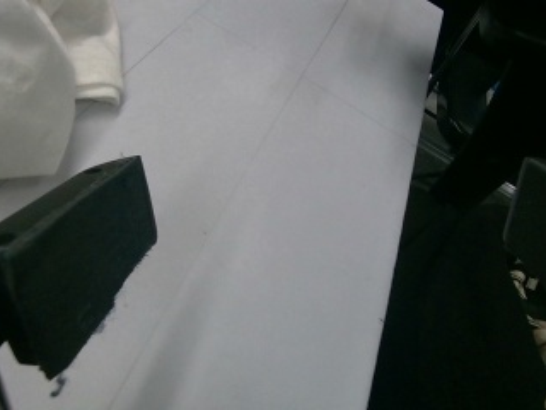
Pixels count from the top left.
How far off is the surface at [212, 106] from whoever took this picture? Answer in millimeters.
Depth: 240 mm.
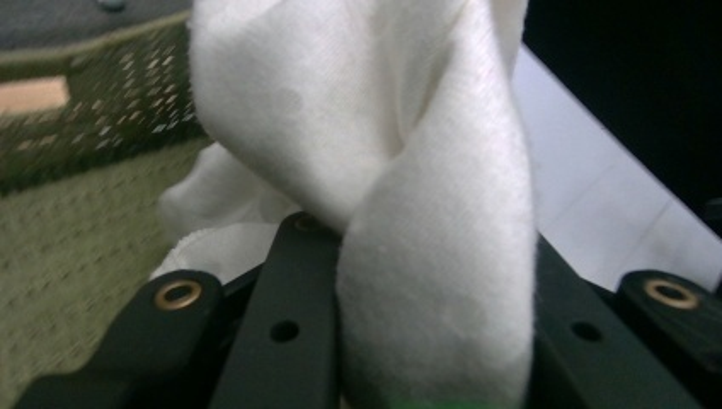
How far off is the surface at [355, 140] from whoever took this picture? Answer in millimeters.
Depth: 80 mm.
